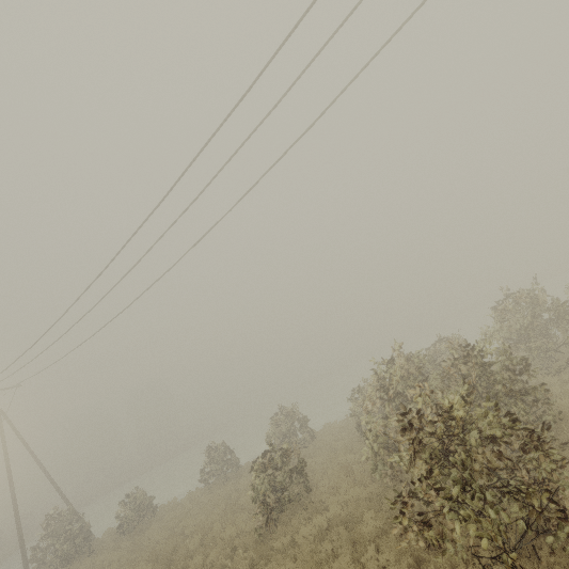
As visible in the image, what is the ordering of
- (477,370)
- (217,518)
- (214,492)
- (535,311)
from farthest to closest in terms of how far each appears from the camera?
(214,492) → (217,518) → (535,311) → (477,370)

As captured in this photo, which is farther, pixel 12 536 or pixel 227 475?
pixel 12 536

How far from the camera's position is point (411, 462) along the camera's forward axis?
5.31m

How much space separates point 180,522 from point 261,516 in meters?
7.46

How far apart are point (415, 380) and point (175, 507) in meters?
16.2

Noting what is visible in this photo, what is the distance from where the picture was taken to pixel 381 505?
30.3 feet

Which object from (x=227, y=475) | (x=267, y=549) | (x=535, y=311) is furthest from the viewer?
(x=227, y=475)

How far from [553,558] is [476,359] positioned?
4492 millimetres

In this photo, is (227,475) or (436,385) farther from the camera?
(227,475)

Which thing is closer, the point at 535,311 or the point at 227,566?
the point at 227,566

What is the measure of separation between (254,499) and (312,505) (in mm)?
1874

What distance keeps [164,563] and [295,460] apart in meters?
7.15

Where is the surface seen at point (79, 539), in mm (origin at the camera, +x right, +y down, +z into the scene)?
(-11080, 13904, 18508)

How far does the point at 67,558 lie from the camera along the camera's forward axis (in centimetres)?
1774

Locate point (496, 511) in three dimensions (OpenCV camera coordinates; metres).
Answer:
(2.93, 3.14, 4.56)

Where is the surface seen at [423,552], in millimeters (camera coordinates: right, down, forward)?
(2864, 5539, 6842)

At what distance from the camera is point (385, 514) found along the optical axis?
8786 mm

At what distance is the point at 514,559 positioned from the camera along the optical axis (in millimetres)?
4368

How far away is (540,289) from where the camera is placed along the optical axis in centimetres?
1290
